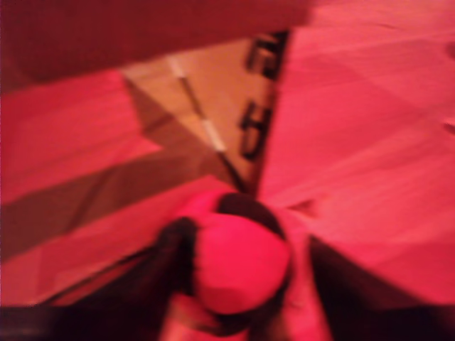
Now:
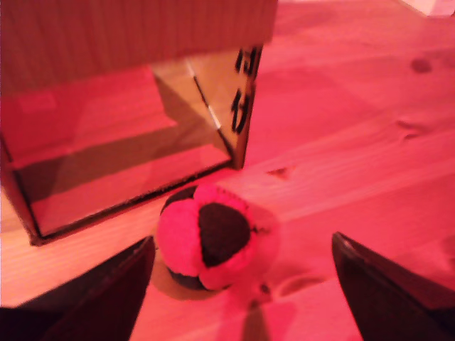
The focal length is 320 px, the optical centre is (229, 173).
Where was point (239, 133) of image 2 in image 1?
[253, 160]
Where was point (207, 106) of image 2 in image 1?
[202, 119]
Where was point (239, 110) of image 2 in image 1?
[254, 128]
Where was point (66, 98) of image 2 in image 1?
out of view
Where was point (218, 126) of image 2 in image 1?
[220, 148]
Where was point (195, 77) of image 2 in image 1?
[184, 79]
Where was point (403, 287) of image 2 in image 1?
on the gripper
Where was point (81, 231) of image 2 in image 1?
hidden
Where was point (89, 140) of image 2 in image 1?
[26, 183]
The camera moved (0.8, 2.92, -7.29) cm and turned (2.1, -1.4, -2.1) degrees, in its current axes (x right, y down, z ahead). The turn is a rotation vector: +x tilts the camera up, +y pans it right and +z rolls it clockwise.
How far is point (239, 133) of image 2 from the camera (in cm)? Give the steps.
In image 1: (253, 160)
Lens distortion: small
Corrected for the turn = (253, 160) rotated by (-2.1, 1.4, 2.1) degrees = (261, 173)
Shift in y = 173 - 133 = 40 px
Pixels from centre = 173 - 173 = 0 px
Depth = (focal length * move down - pixels from centre * move ahead) / shift = (320 * 2.92 - 0 * (-7.29)) / 40 = (934.4 - 0) / 40 = 934.4 / 40 = 23.4 cm
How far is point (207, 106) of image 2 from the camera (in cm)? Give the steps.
In image 1: (202, 119)
Lens distortion: small
Corrected for the turn = (202, 119) rotated by (-2.1, 1.4, 2.1) degrees = (212, 130)
Shift in y = 130 - 106 = 24 px
Pixels from centre = 130 - 173 = -43 px
Depth = (focal length * move down - pixels from centre * move ahead) / shift = (320 * 2.92 - (-43) * (-7.29)) / 24 = (934.4 - 313.47) / 24 = 620.93 / 24 = 25.9 cm
